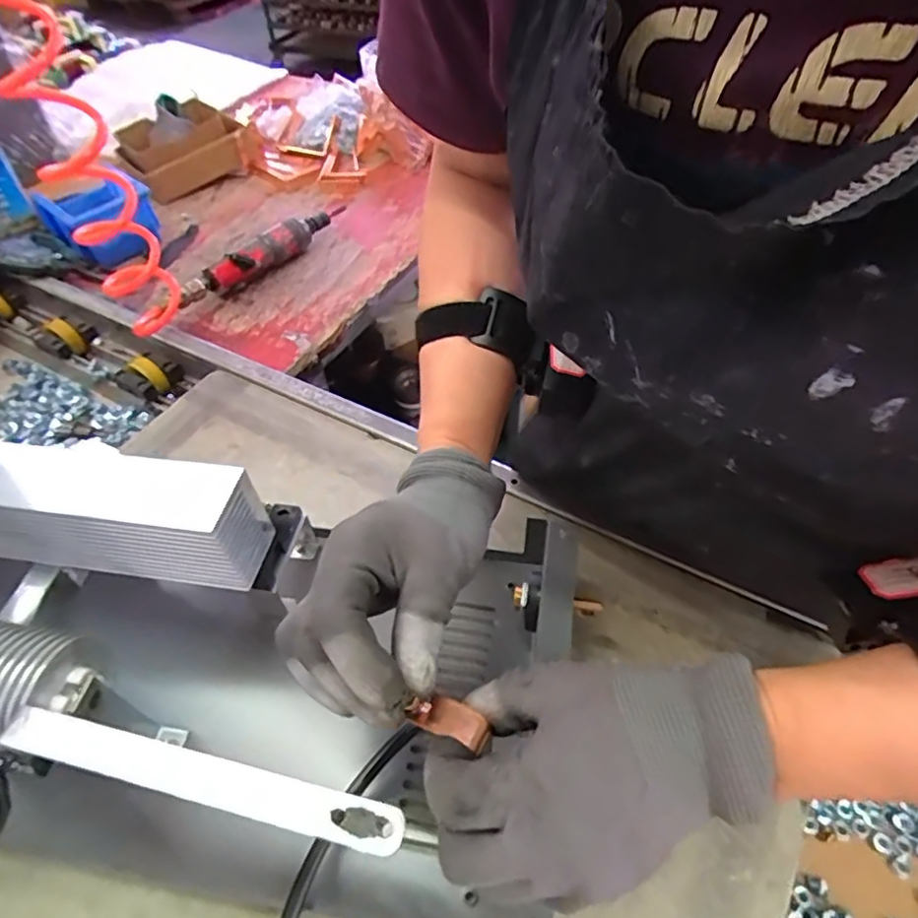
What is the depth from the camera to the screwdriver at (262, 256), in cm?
75.7
